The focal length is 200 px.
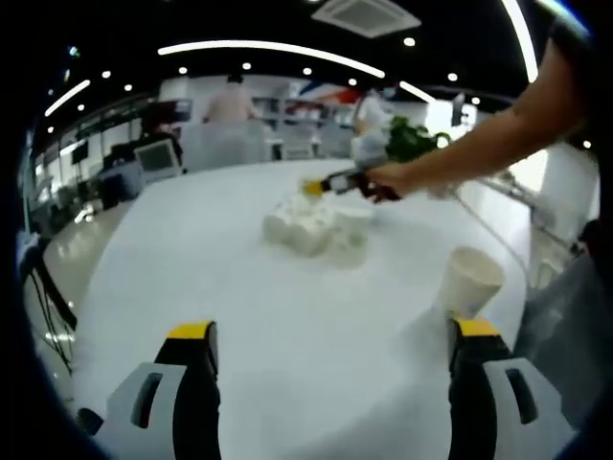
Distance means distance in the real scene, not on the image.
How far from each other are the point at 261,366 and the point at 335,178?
1.120ft

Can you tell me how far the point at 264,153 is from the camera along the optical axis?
1030 millimetres

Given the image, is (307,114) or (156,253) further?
(307,114)

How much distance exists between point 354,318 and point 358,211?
0.495 ft

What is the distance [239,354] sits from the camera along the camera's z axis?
0.17 meters

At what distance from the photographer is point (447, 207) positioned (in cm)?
65.0

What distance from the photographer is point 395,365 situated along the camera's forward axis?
0.555ft

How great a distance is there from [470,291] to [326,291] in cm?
17.7

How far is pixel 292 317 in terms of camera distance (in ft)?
0.72

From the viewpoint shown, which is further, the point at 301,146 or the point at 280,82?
the point at 280,82

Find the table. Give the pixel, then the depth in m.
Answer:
(239, 287), 0.250 m

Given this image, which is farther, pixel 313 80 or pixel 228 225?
pixel 313 80

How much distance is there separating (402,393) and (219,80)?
5.57 m

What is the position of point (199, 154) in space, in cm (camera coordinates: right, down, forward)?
(-64.5, -41.0, 83.0)

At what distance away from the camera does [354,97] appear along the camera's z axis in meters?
5.37

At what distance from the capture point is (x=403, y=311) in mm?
236

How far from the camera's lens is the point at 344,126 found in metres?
4.99

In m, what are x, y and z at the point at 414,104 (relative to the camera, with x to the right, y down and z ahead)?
(2.796, -4.183, 5.123)
